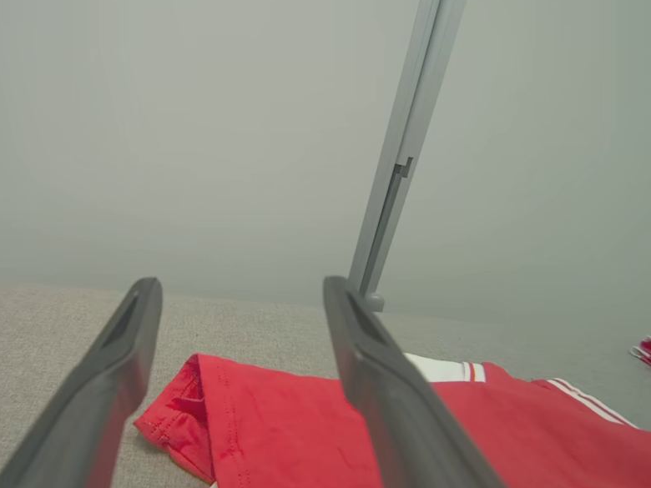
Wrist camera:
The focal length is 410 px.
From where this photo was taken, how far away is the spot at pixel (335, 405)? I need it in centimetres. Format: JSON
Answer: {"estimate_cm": 27.9}
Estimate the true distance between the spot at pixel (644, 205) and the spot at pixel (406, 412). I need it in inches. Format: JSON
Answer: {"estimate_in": 39.3}
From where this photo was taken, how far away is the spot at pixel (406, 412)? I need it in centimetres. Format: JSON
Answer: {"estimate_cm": 7.1}
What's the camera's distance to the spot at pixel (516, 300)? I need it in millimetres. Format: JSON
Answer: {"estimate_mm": 909}
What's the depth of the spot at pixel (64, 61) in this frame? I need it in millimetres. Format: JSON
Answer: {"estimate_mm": 519}
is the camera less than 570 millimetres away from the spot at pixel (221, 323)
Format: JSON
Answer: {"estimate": true}
